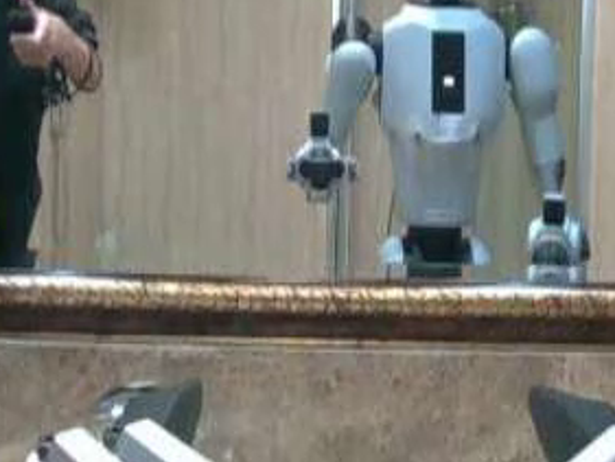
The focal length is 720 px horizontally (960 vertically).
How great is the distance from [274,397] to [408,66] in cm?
46.0

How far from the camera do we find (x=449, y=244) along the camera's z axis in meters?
0.782

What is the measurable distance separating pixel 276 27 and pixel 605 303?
1.172 meters

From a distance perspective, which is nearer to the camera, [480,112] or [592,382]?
[592,382]

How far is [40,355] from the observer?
1.237ft

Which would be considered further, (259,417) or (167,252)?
(167,252)

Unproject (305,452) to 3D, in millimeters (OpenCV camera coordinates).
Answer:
(1, 86, 376)

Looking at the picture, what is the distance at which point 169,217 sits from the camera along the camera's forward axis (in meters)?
1.480

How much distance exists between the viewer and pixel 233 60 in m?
1.466

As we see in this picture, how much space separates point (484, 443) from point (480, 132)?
435 millimetres

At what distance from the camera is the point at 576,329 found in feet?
1.198

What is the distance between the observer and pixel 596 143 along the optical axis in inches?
43.84

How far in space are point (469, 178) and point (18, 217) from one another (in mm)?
519

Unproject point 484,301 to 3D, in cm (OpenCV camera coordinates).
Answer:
(10.0, 2.9, 39.1)

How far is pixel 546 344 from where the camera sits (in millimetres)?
369

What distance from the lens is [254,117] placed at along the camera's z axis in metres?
1.471

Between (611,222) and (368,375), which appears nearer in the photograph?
(368,375)
